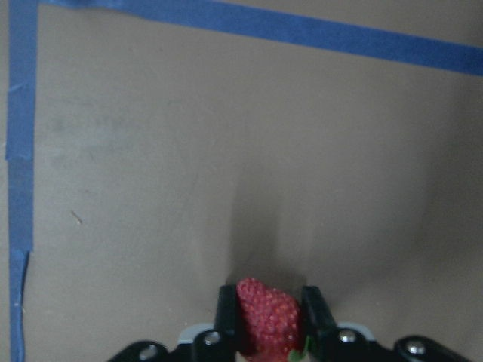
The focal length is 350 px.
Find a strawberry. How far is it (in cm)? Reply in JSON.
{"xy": [268, 315], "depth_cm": 13.5}
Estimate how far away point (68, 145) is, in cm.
13.8
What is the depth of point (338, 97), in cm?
13.6
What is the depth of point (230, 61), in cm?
13.2
